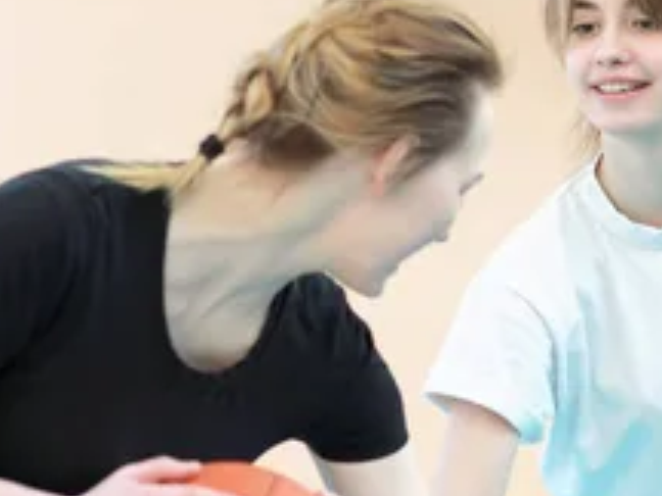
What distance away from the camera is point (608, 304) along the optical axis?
116 inches

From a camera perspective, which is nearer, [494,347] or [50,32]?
[494,347]

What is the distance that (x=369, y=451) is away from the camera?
2.52 metres

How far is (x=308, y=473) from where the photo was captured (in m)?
5.93

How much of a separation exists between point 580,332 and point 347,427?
0.57m

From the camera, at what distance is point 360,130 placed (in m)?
2.33

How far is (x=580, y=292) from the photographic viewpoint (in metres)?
2.95

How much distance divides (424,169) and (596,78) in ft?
2.10

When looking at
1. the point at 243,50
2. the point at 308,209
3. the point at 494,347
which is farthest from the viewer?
the point at 243,50

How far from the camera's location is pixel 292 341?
2395mm

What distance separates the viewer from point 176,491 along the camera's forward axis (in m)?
2.06

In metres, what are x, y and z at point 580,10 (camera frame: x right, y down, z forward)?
(0.36, -0.34, 3.00)

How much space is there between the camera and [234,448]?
240cm

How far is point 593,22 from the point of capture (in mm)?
2982

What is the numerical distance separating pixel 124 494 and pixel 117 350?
0.88 feet

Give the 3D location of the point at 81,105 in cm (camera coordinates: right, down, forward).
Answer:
(-72, -41, 613)

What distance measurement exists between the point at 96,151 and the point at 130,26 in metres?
0.38

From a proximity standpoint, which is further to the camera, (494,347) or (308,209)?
(494,347)

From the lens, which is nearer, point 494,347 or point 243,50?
point 494,347

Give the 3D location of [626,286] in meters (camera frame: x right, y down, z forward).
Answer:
(0.42, 0.05, 2.95)

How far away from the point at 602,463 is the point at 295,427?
2.30ft

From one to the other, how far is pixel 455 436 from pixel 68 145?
136 inches

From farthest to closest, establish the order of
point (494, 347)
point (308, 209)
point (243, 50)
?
point (243, 50) → point (494, 347) → point (308, 209)
